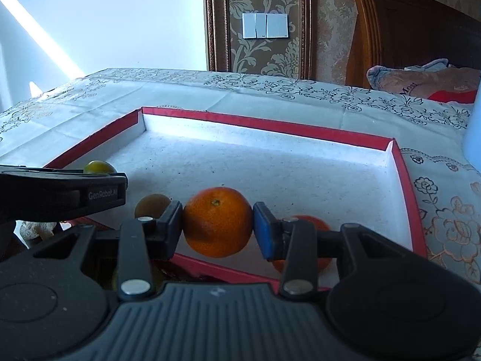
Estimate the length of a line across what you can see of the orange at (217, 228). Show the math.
Real span ≈ 3.7 cm
Opposite edges: (217, 187), (217, 258)
Span in pixels = 258 - 187 = 71 px
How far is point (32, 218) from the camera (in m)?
0.101
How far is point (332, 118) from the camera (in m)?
0.389
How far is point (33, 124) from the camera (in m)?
0.436
